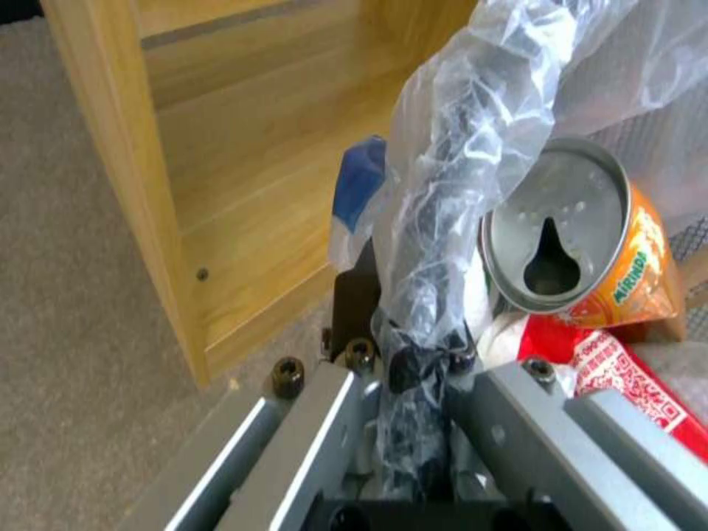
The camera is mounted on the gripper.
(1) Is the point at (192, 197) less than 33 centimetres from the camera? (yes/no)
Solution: no
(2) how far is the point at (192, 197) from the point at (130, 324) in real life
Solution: roughly 15.4 centimetres
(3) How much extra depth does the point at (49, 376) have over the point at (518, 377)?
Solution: roughly 34.6 centimetres
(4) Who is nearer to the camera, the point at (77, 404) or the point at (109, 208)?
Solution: the point at (77, 404)
